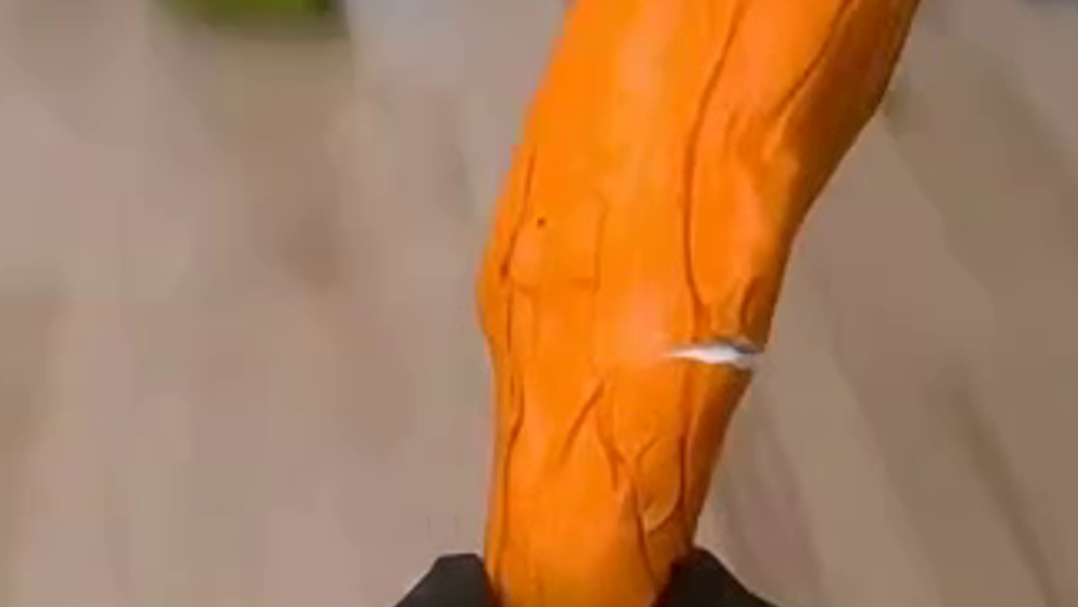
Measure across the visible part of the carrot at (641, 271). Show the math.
True size ≈ 2.7 cm
Endpoints: (495, 219), (768, 317)
Size in the image = √((768 - 495)² + (317 - 219)²) = 290 px
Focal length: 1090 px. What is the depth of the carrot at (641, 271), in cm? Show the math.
Depth = focal length · true size / size in the image = 1090 · 2.7 / 290 = 10.1 cm
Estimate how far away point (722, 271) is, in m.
0.09
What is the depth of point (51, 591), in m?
0.28
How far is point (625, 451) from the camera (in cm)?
9.3
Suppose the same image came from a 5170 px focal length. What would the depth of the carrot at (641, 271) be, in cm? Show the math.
Depth = focal length · true size / size in the image = 5170 · 2.7 / 290 = 48.1 cm
